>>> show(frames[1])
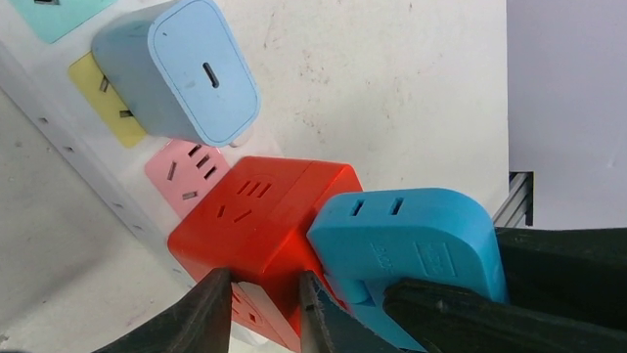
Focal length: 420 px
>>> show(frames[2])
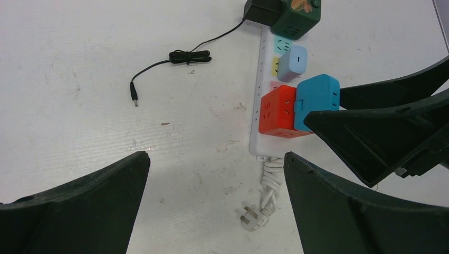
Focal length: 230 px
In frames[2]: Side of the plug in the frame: right.
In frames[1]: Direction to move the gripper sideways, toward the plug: left.
